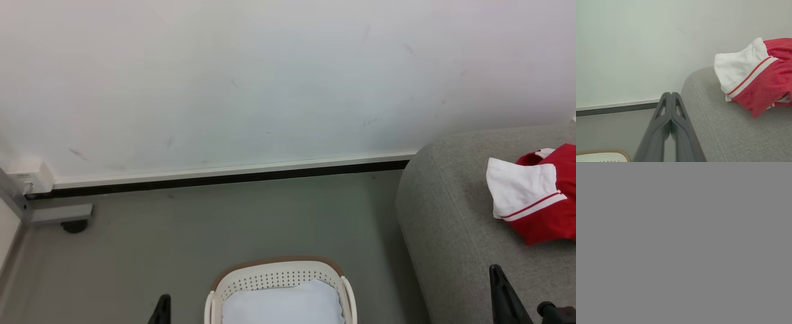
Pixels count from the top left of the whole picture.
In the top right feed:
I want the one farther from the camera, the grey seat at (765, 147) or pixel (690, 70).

Pixel (690, 70).

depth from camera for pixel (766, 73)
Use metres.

Approximately 0.233 metres.

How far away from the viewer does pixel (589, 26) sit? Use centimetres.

The camera is 59.9 centimetres from pixel (589, 26).

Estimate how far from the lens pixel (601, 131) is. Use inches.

27.6 inches, roughly.

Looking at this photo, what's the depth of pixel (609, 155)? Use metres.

Its depth is about 0.452 metres.

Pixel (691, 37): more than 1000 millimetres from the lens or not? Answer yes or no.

No

